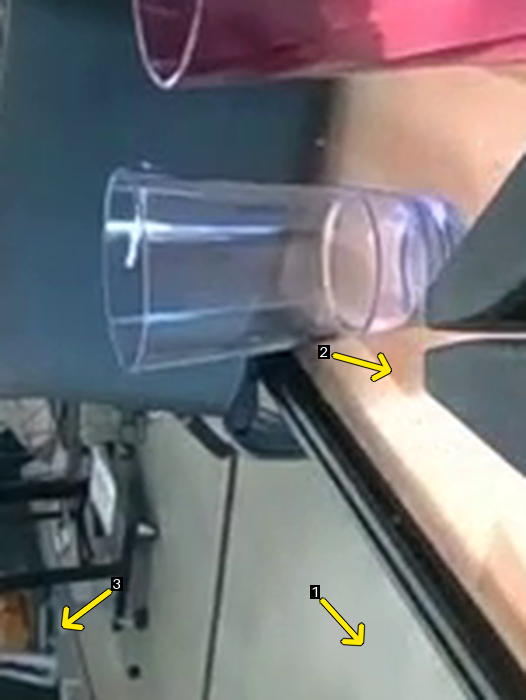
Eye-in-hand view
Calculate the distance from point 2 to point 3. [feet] 17.5 feet
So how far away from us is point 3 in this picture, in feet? 18.4 feet
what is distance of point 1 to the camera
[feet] 9.0 feet
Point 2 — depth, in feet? 1.9 feet
